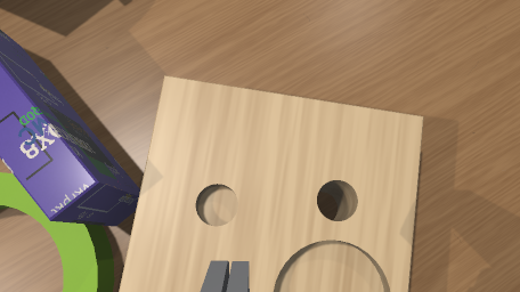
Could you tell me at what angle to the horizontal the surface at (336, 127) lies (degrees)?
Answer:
0
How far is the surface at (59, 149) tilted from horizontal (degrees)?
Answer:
1
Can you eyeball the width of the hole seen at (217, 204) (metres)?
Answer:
0.018
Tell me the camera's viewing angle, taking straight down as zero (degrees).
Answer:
12
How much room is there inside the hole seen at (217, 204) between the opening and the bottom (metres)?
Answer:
0.009
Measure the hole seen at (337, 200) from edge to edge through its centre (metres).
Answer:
0.018
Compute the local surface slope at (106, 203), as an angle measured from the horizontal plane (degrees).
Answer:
90
